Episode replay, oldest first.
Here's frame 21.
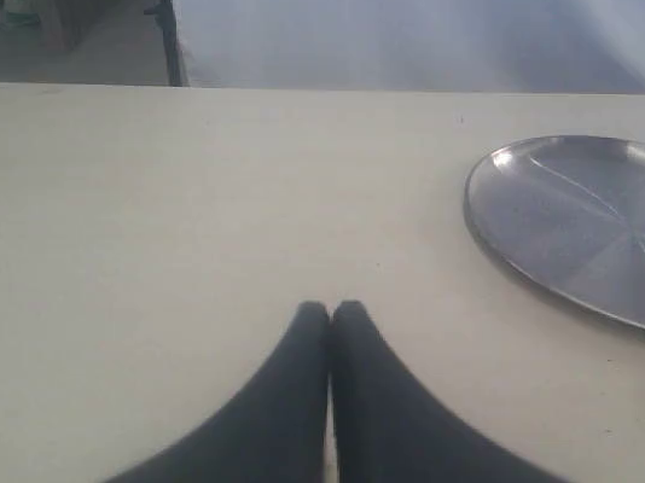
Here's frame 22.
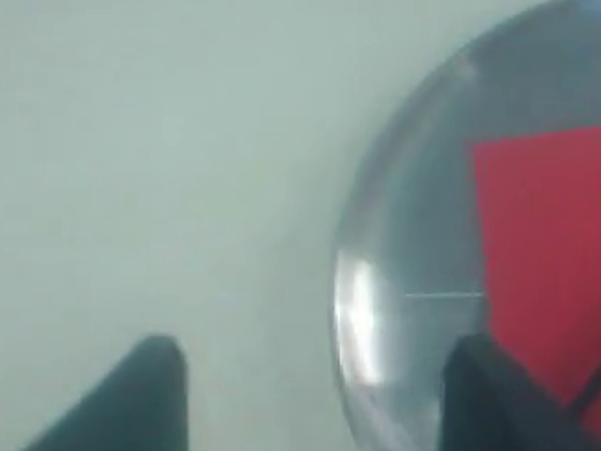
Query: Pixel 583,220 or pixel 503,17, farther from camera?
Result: Pixel 503,17.
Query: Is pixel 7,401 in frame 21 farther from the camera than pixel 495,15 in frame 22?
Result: No.
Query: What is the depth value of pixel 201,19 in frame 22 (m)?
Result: 0.442 m.
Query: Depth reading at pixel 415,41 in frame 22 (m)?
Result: 0.407 m.
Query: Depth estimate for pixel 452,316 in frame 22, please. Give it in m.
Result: 0.341 m.
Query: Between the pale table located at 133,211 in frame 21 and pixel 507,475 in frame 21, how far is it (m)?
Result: 0.437 m.
